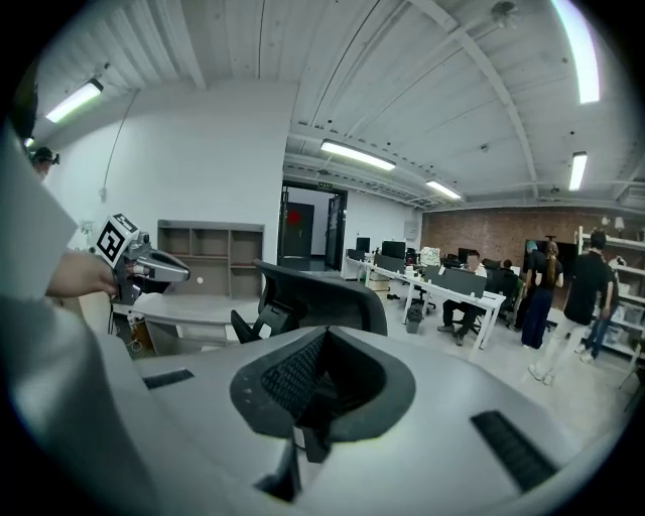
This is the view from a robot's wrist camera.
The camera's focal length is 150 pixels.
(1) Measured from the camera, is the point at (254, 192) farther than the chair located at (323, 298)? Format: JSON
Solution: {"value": true}
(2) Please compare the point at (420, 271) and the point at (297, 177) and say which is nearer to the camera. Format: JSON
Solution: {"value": "point at (420, 271)"}
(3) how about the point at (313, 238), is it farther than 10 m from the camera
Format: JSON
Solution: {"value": false}
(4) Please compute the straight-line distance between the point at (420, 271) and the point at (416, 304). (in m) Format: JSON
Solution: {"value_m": 0.91}
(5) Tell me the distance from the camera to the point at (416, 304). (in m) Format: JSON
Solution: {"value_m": 2.65}
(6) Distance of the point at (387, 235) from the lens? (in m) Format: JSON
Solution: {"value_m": 4.73}
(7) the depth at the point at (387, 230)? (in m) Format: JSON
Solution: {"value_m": 4.70}
